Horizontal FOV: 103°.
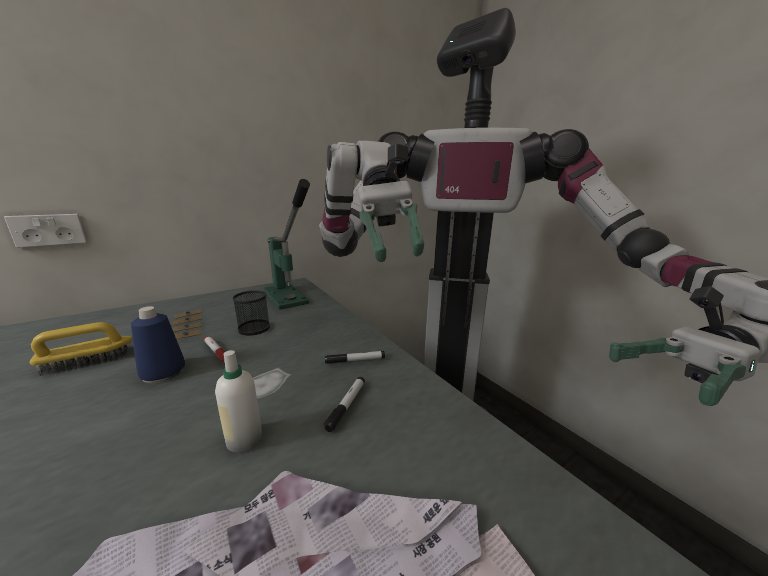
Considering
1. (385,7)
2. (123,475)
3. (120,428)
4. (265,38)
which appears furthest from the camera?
(385,7)

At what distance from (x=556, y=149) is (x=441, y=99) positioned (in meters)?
0.964

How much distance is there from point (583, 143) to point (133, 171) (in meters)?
1.257

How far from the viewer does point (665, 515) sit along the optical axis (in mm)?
1155

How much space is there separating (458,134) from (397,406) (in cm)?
65.3

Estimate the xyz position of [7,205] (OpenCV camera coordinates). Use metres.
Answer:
(-1.012, -0.222, 0.816)

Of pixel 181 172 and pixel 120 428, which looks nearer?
pixel 120 428

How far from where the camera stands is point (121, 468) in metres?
0.428

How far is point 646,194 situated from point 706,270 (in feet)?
2.350

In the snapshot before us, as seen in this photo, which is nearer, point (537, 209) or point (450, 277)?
point (450, 277)

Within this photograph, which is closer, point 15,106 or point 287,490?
point 287,490

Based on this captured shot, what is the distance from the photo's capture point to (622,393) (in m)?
1.234

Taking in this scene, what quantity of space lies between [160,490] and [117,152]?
0.977 meters

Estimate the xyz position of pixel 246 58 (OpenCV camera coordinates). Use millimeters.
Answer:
(-458, -764, 1010)

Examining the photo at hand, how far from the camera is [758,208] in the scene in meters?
0.864

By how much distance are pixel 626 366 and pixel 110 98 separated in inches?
77.53

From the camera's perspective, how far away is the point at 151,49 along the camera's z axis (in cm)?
88.3

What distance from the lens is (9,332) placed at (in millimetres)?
797

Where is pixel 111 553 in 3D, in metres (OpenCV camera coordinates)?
(-0.288, 0.280, 0.320)

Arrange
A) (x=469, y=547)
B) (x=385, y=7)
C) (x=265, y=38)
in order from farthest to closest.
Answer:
(x=385, y=7), (x=265, y=38), (x=469, y=547)

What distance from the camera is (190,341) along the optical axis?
764mm

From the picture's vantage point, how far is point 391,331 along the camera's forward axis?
1.723 metres

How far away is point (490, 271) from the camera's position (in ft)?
5.490
